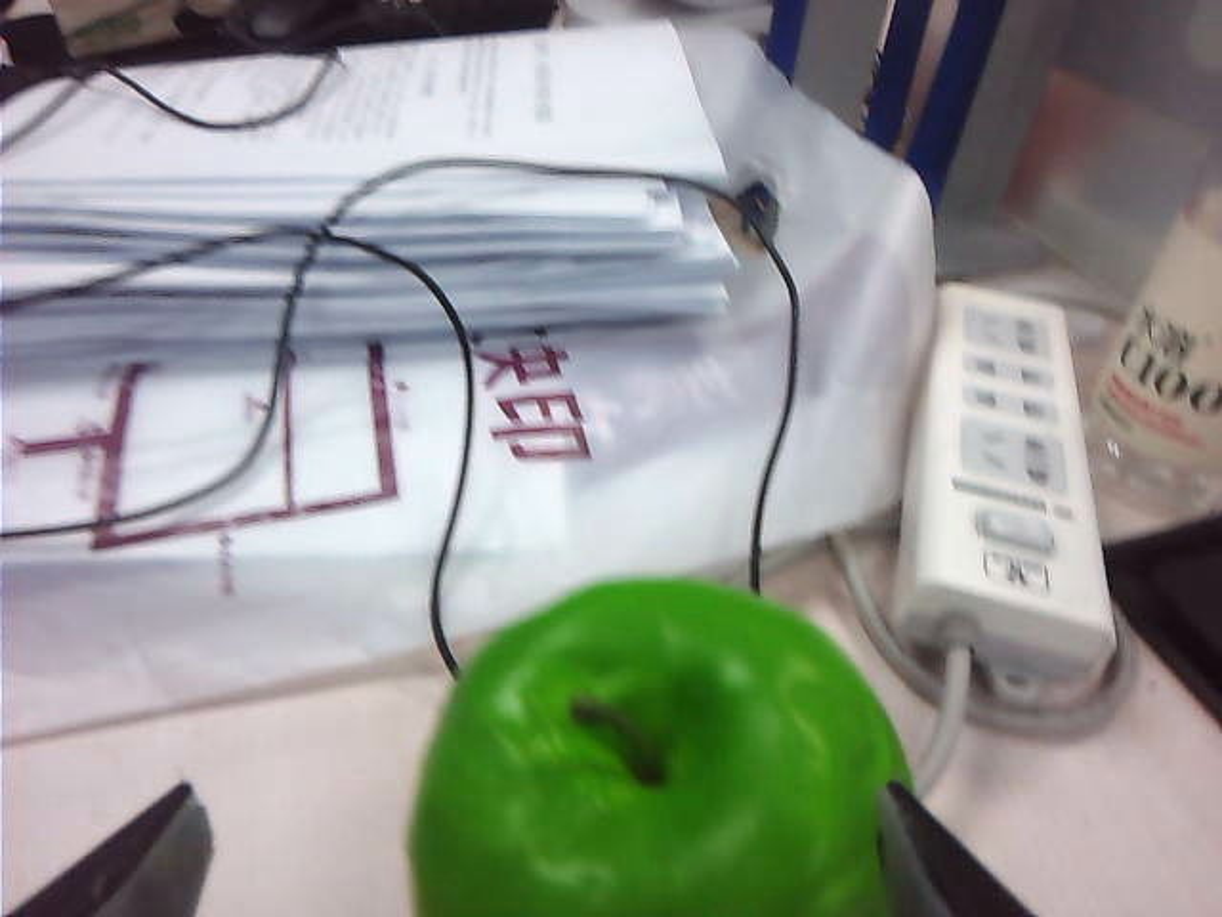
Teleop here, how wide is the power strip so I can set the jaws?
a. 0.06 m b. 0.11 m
a.
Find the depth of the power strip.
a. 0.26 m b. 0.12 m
a.
